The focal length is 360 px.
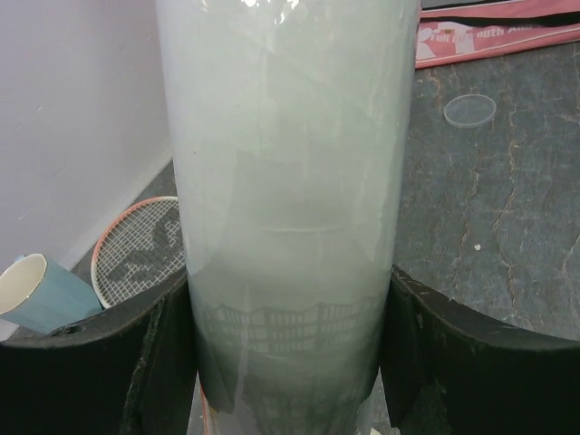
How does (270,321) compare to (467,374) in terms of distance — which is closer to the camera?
(467,374)

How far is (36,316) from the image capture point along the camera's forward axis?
41.9cm

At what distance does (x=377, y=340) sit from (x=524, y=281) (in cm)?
30.5

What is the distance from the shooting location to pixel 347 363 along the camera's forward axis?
0.102 meters

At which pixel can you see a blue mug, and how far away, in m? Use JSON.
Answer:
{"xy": [36, 292], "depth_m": 0.408}

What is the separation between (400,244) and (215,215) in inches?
14.05

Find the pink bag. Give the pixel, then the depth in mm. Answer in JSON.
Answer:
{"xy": [507, 37], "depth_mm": 552}

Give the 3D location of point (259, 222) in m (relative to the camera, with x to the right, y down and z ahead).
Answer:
(-0.008, 0.001, 0.083)

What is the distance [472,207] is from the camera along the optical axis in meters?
0.409

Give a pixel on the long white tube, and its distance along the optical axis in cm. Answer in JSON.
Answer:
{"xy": [290, 163], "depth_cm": 7.8}

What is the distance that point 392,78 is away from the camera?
80 millimetres

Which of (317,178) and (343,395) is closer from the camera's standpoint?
(317,178)

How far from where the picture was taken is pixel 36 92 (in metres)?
0.512

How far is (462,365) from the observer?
6.8 centimetres

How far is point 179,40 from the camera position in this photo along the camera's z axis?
76 millimetres

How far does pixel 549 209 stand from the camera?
1.232 feet

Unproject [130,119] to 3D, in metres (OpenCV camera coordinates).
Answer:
(-0.295, -0.179, 0.633)

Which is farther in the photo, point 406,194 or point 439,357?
point 406,194

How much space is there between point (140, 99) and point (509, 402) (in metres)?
0.705

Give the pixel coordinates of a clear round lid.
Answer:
(470,111)

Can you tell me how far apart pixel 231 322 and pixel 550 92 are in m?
0.557
